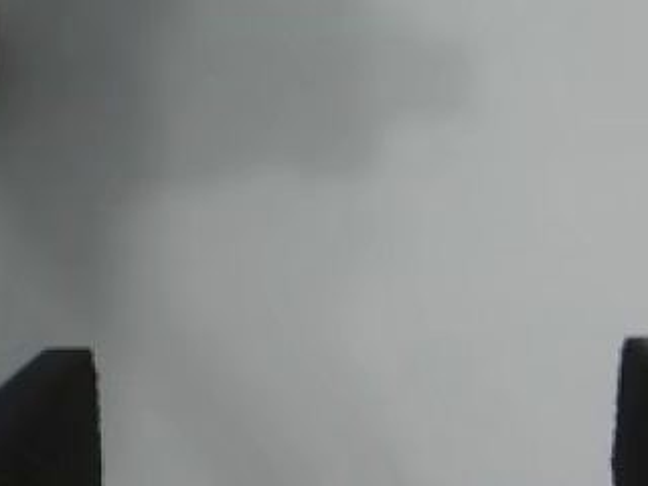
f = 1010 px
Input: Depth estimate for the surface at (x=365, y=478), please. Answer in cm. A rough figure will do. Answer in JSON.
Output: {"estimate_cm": 34}
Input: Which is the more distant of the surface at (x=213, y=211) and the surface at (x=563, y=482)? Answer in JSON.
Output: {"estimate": "surface at (x=213, y=211)"}
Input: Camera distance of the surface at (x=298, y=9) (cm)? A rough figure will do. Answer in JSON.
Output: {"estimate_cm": 32}
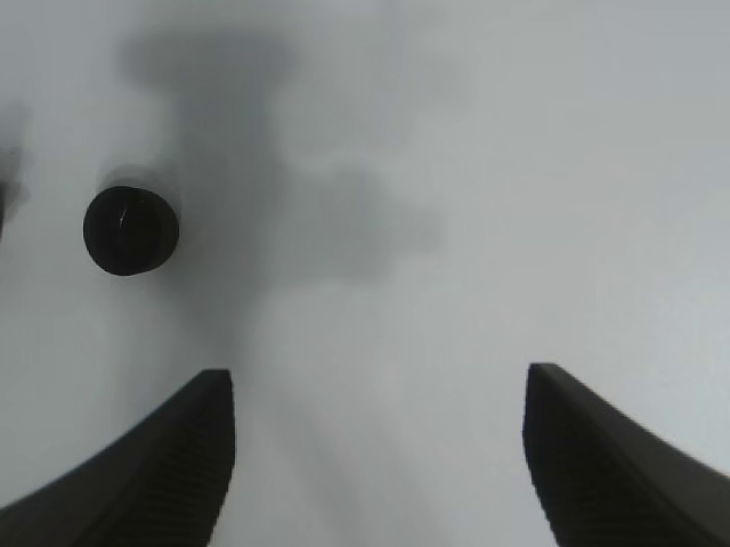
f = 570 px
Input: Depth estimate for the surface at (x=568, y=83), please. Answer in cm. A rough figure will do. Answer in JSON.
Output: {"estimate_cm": 31}
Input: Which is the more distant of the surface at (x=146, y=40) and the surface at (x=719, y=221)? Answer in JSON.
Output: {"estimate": "surface at (x=146, y=40)"}
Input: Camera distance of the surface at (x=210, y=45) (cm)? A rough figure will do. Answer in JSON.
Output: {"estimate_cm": 34}
